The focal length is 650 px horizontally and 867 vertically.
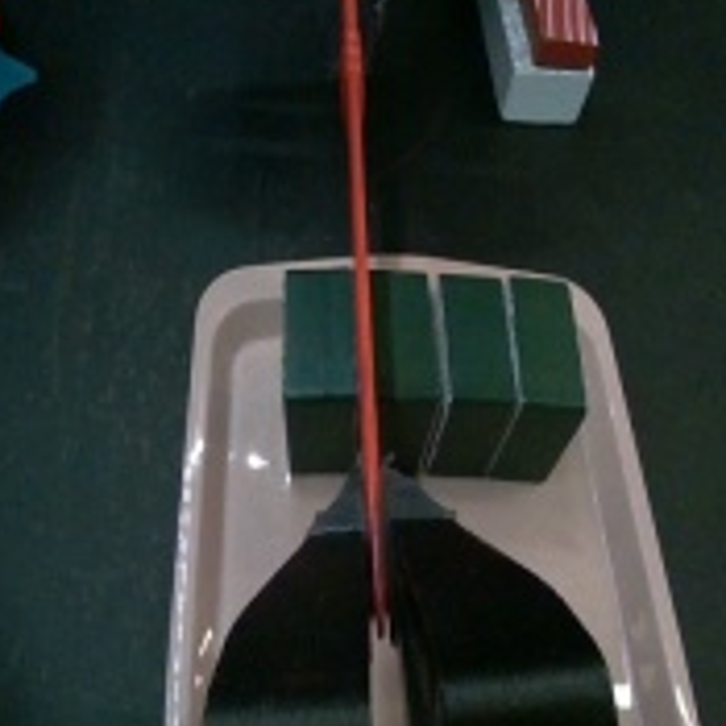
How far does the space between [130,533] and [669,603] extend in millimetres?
162

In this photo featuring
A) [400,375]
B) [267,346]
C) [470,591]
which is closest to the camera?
[470,591]

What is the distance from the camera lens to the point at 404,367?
0.179 m

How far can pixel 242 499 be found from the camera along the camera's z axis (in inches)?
7.81

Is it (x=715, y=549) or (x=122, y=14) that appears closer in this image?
(x=715, y=549)

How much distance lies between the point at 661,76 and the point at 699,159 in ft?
0.137

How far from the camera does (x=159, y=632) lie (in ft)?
0.591

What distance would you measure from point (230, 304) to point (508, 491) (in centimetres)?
10.2

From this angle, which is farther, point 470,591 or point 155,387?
point 155,387

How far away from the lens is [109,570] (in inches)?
7.30

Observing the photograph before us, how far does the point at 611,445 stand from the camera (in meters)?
0.214

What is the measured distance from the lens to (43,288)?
222mm

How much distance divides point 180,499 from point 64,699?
5.0cm

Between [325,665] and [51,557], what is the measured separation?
136 mm

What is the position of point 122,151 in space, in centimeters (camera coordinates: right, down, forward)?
(-9.4, -6.2, 25.3)

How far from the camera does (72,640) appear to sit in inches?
6.92

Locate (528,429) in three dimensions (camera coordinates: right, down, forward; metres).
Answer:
(0.048, 0.015, 0.189)

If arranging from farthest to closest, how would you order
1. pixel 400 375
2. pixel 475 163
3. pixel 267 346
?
pixel 475 163
pixel 267 346
pixel 400 375

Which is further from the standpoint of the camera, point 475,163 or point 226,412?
point 475,163

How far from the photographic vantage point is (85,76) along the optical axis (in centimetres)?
26.8

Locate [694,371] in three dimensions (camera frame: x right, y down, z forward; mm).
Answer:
(125, 2, 244)

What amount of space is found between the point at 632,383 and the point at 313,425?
0.127m

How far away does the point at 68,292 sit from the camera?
223 mm
